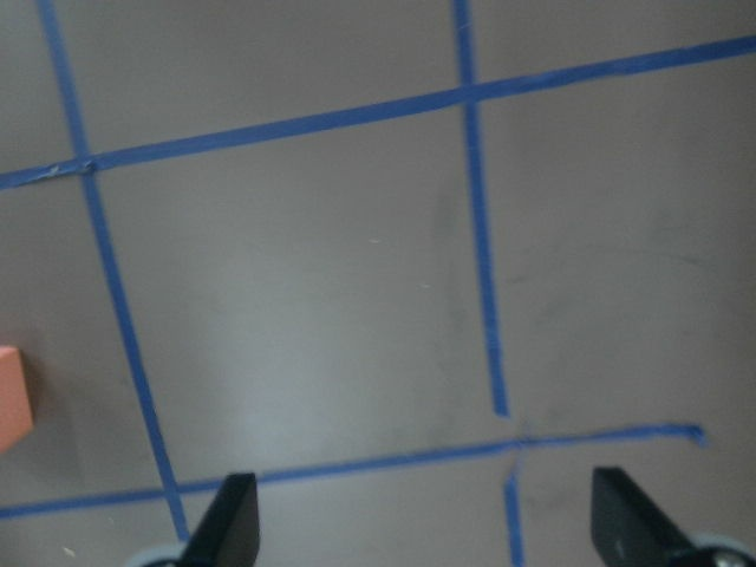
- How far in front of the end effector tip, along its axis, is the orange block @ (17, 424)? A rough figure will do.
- About 21 centimeters along the axis.
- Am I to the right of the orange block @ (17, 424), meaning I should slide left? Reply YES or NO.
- YES.
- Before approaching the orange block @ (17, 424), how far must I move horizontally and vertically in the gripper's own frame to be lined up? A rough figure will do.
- Move 26 centimeters left and 6 centimeters down.
